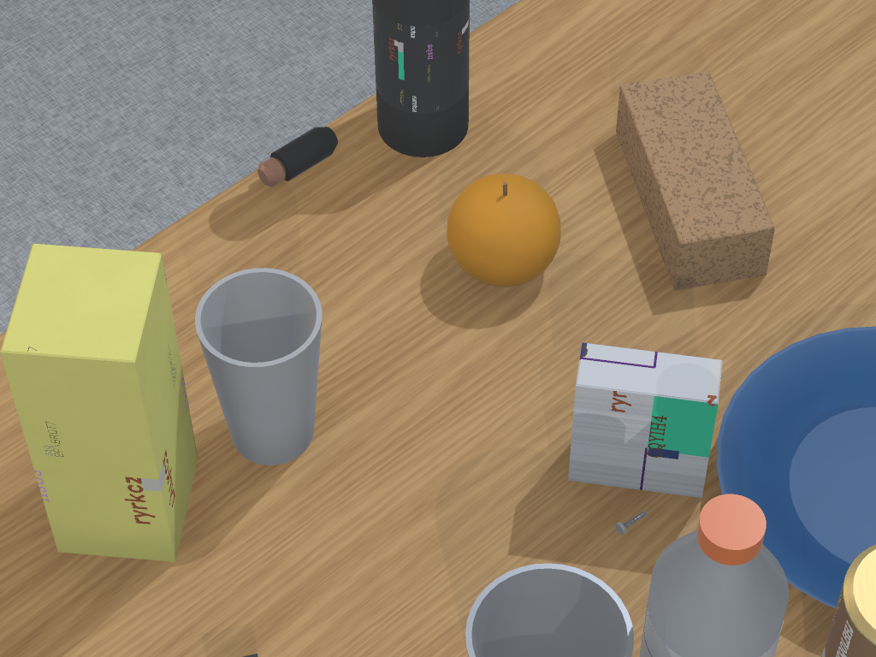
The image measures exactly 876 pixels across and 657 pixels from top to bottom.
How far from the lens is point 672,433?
3.581 feet

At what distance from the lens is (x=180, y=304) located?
122.6 cm

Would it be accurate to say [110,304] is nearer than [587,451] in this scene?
Yes

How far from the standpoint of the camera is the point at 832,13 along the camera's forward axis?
1384 millimetres

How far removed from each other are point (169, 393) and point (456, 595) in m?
0.193

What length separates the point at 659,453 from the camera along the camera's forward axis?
3.637 feet

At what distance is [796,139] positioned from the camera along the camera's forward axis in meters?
1.309

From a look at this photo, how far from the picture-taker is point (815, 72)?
1.348 meters

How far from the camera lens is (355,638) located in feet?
3.547

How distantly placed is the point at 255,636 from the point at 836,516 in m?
0.331

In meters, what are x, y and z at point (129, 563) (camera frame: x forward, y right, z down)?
(1.112, -0.171, 0.130)

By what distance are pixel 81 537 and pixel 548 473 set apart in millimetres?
266

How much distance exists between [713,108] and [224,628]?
455 millimetres

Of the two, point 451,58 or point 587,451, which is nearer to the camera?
point 587,451

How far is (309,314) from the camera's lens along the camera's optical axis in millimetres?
1105

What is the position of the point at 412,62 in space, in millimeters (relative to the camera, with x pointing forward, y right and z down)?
(1235, -16, -164)
